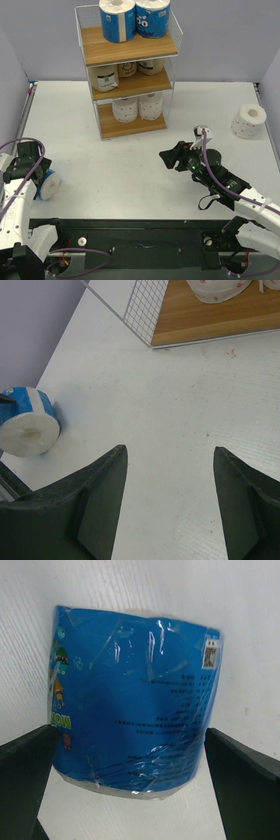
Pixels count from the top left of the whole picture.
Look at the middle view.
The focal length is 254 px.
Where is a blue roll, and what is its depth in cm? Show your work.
Location: (25, 428)
Edges: (18, 387), (32, 455)
Apparent span = sqrt((32 - 18)^2 + (455 - 387)^2) = 69 px
Physical span: about 14.2 cm
Distance from the camera = focal length * physical span / apparent span = 254 * 14.2 / 69 = 52.3 cm
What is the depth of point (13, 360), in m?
0.654
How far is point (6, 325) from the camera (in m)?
0.624
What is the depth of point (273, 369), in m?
0.332
